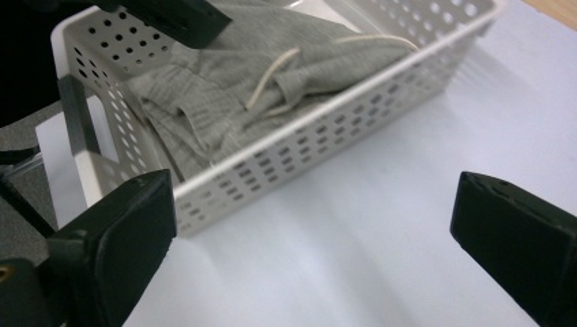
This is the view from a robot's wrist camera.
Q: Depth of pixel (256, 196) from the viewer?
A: The z-distance from the camera to pixel (256, 196) is 9.6 inches.
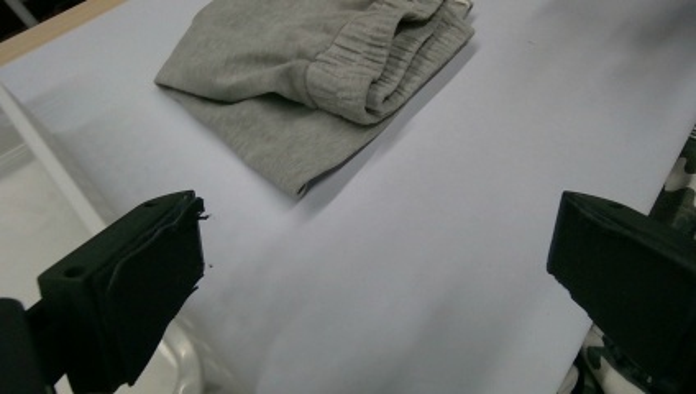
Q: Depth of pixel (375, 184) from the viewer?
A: The z-distance from the camera to pixel (375, 184) is 8.8 inches.
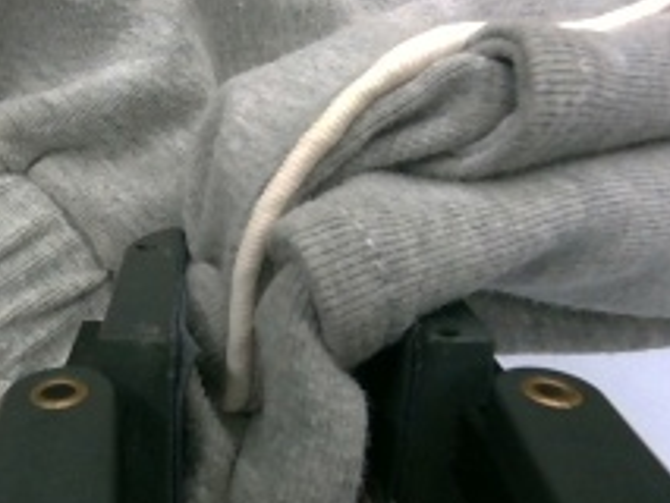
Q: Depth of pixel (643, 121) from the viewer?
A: The z-distance from the camera to pixel (643, 121) is 3.3 inches.
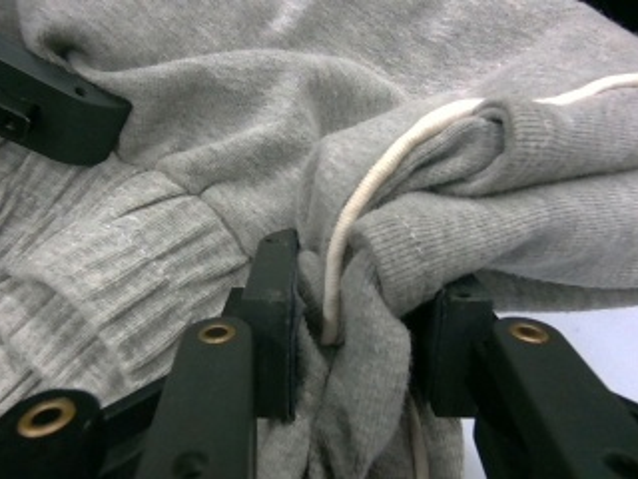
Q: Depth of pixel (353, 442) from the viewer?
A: The z-distance from the camera to pixel (353, 442) is 2.9 inches.
